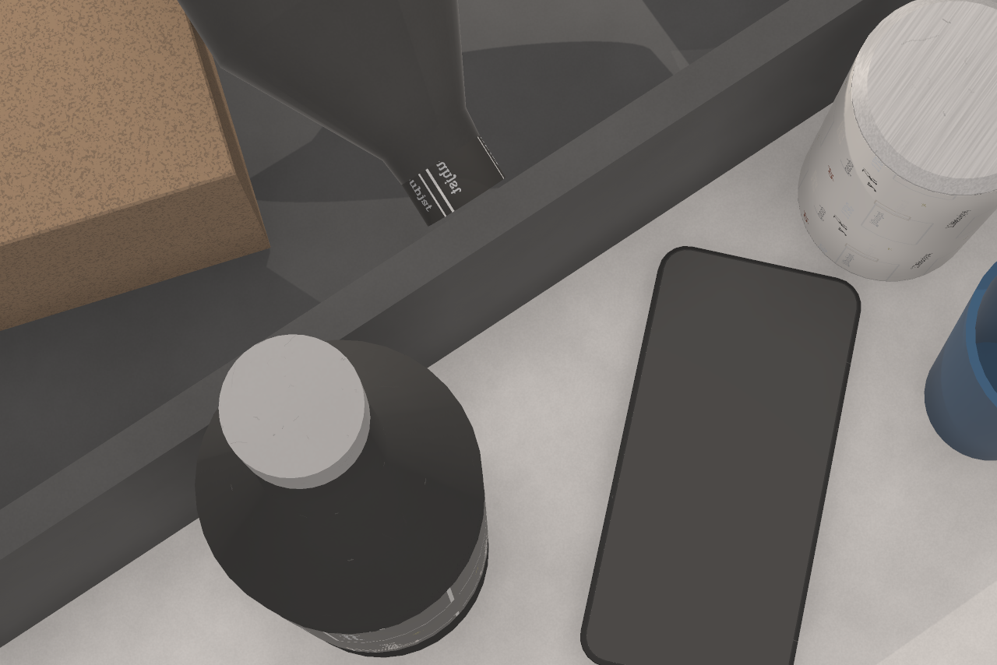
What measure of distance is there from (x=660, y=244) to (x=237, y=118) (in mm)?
165

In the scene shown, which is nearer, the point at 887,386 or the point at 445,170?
the point at 445,170

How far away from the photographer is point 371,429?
1.391 ft

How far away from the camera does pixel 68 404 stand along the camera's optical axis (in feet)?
2.29

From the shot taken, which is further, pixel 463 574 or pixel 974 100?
pixel 974 100

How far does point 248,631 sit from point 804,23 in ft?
0.94

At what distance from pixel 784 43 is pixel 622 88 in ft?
0.42

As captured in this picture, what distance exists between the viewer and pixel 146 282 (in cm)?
70.3

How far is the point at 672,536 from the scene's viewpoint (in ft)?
2.24

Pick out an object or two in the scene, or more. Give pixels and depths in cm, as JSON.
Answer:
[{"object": "phone", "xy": [722, 465], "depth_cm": 68.8}]

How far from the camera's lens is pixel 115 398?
0.70 metres

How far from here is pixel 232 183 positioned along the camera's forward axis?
0.63 metres

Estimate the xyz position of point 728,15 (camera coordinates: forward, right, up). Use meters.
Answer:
(0.729, 0.087, 0.120)

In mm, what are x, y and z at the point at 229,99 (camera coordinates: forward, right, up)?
(723, -101, 87)

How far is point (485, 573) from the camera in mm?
685

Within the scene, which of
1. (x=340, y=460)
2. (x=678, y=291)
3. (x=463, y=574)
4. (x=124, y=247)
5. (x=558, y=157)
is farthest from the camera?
(x=678, y=291)

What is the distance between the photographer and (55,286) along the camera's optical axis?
67.4 centimetres

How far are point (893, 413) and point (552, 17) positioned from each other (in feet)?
0.64
